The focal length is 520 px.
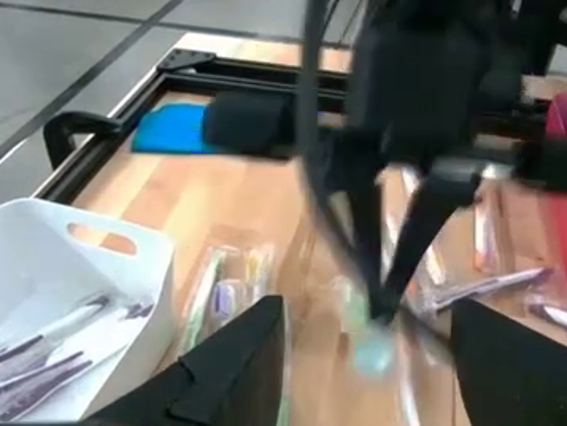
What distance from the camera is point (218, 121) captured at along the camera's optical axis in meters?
0.234

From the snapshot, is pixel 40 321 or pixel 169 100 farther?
pixel 169 100

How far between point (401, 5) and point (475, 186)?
8.3 cm

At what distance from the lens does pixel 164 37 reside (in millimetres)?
2814

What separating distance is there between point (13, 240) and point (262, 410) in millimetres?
347

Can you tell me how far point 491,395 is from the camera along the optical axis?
83mm

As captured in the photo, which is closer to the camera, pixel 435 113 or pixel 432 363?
pixel 435 113

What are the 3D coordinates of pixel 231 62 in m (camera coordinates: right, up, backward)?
(-0.067, 0.197, -0.688)

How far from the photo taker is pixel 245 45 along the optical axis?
75.6 cm

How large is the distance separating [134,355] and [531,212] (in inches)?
15.28

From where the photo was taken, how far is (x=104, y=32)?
282.5cm

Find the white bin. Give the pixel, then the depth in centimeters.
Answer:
[0,280], 36.9 centimeters

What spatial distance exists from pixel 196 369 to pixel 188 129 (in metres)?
0.538

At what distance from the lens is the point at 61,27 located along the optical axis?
9.374 ft

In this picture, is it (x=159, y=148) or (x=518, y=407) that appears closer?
(x=518, y=407)

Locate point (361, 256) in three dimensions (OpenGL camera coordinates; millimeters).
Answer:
(37, -21, -243)

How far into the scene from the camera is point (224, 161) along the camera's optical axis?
0.551 m

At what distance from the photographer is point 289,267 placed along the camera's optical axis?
0.435 meters
